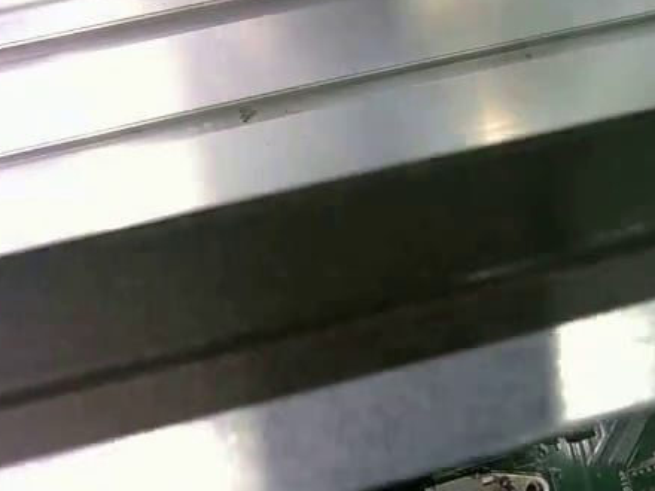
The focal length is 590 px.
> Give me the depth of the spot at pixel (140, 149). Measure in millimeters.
222 millimeters
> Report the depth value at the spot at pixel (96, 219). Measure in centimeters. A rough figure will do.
22 centimeters
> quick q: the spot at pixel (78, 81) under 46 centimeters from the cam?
Yep
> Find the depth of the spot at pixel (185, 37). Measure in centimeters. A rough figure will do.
22 centimeters
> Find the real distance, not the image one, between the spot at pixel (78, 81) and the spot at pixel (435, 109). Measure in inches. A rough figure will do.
5 inches
